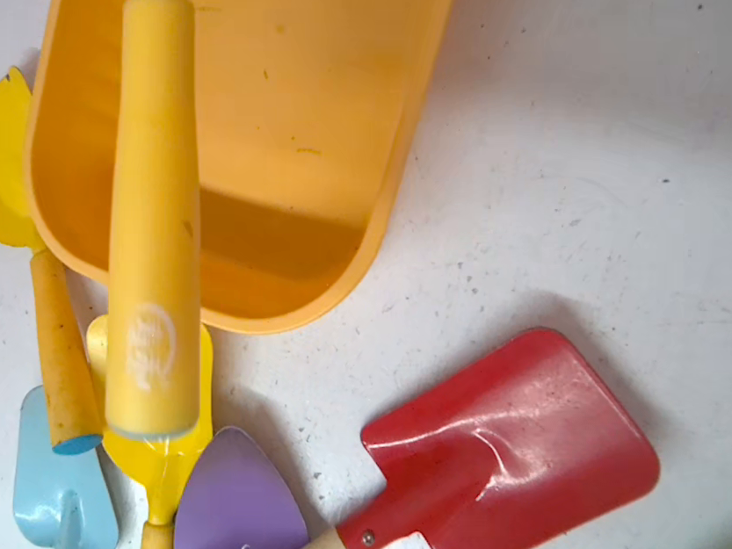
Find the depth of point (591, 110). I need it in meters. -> Looks like 0.260 meters.
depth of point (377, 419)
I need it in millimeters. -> Approximately 275 millimeters.
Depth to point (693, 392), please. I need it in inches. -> Somewhere near 10.0 inches.
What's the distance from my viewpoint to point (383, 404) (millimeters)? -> Depth: 274 millimeters.
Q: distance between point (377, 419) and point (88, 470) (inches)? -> Somewhere around 6.1 inches.
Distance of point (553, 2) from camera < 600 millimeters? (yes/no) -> yes
